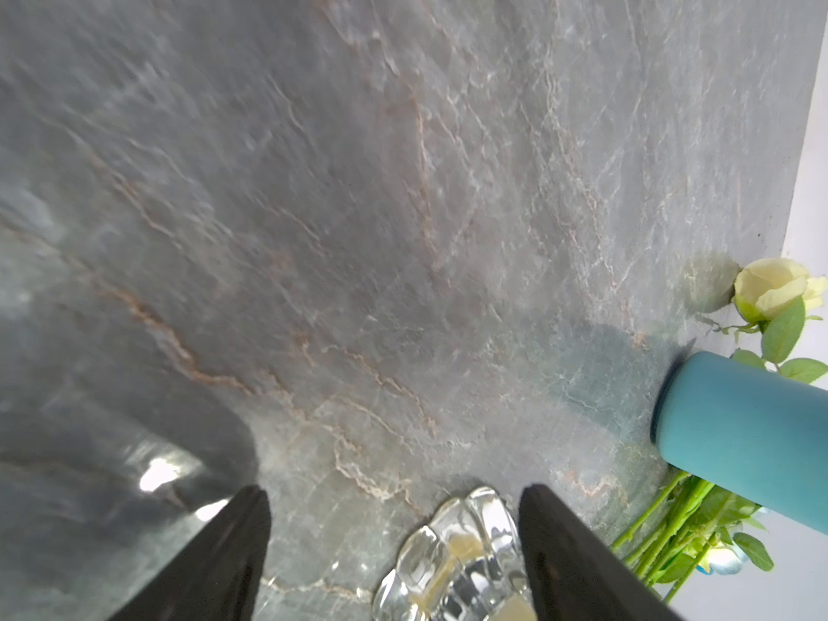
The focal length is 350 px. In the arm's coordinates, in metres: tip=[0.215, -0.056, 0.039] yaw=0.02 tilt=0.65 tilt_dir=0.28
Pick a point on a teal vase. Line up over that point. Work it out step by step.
Teal vase: pixel (769, 430)
Spot straight below the gripper: (340, 446)
Offset right in the picture ≈ 0.299 m
Offset up in the picture ≈ -0.080 m, ignoring height (the point only appears above the landing spot because of the viewpoint)
Picture right, in the arm's axes = (cos(yaw), sin(yaw)) = (cos(0.02), sin(0.02)) = (1.000, 0.020)
Picture up, in the arm's axes = (-sin(yaw), cos(yaw)) = (-0.020, 1.000)
Move = offset right × picture right + offset up × picture up = 0.299 × (1.000, 0.020) + (-0.080) × (-0.020, 1.000) = (0.301, -0.074) m
New position = tip + move = (0.215, -0.056) + (0.301, -0.074) = (0.516, -0.130) m
Length of the move = √(0.301² + (-0.074)²) = 0.310 m
Lined up to begin with (within 0.02 m)? 0.310 ≥ 0.02, so no
